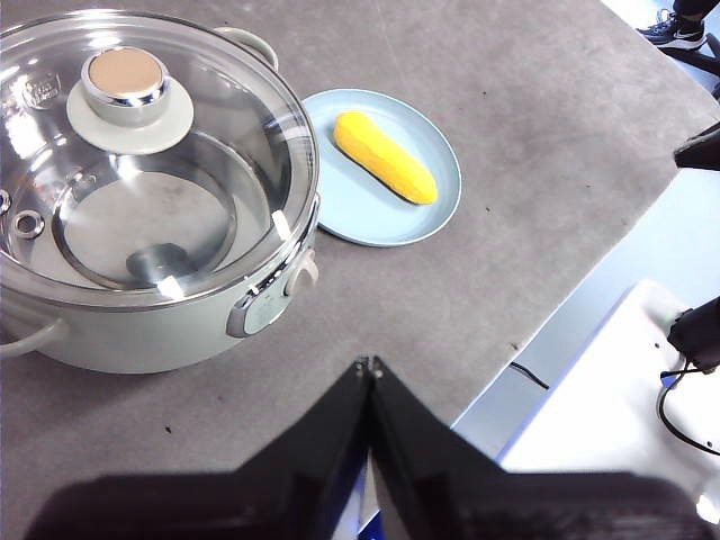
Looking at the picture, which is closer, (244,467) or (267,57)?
(244,467)

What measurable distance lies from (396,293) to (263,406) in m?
0.163

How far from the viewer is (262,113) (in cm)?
40.1

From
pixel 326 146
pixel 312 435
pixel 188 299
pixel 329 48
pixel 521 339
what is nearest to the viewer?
pixel 312 435

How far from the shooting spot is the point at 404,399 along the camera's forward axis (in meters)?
0.105

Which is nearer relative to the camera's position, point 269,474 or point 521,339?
point 269,474

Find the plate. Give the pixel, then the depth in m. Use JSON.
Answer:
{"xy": [348, 203], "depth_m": 0.519}

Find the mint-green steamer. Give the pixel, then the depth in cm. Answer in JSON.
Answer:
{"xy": [146, 336], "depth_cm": 31.5}

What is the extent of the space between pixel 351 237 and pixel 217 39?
202 mm

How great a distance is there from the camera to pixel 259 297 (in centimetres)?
33.9

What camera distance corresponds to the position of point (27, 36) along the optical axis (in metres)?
0.348

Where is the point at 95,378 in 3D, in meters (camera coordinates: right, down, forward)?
(-0.208, 0.082, 0.391)

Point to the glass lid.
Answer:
(68, 225)

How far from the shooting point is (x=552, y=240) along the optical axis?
22.62 inches

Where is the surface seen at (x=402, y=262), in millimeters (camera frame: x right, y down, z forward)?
(34, -8, 511)

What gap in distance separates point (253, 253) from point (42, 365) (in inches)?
7.94

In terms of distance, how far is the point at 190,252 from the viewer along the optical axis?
42.2 centimetres

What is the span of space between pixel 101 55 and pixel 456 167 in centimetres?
36.3

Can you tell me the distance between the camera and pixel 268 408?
16.27 inches

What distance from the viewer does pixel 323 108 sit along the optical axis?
1.836ft
